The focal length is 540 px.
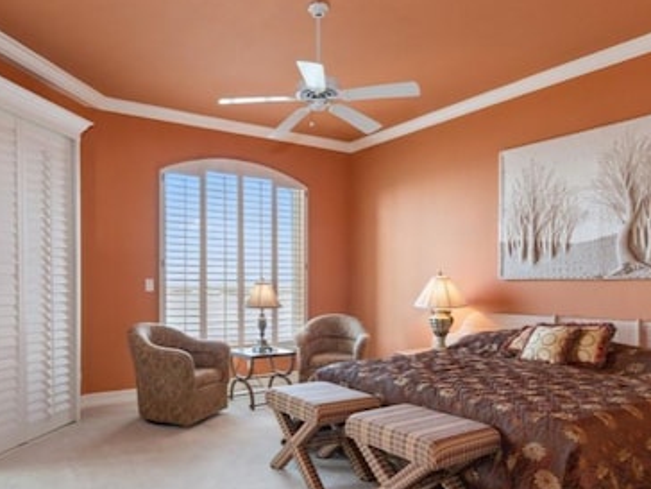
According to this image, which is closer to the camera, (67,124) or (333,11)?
(333,11)

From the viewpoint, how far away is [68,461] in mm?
3452

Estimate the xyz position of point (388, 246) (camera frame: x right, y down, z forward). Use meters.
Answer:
(0.72, 0.04, 6.37)

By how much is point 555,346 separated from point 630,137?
167 cm

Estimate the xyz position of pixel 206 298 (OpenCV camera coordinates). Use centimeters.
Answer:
(-129, 59, 572)

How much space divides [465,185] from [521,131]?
2.40 feet

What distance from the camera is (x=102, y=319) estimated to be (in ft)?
16.7

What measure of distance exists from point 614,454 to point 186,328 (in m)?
4.16

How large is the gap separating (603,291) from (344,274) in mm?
3232

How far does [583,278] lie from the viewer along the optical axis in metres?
4.42

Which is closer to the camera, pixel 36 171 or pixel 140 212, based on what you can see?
pixel 36 171

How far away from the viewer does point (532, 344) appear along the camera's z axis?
4046mm

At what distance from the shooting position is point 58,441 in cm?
387

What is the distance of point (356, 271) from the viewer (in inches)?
269

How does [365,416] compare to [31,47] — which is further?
[31,47]

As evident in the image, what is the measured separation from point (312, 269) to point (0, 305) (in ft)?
11.9

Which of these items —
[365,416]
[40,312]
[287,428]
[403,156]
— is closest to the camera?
[365,416]

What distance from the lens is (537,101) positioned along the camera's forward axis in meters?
4.89

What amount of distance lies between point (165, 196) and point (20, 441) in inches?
106

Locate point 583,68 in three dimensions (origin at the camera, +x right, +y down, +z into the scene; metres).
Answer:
(2.03, -1.37, 4.53)

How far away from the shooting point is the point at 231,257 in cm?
596

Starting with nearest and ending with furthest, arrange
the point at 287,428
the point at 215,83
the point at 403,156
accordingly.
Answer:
the point at 287,428 → the point at 215,83 → the point at 403,156

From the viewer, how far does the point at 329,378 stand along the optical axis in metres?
3.80
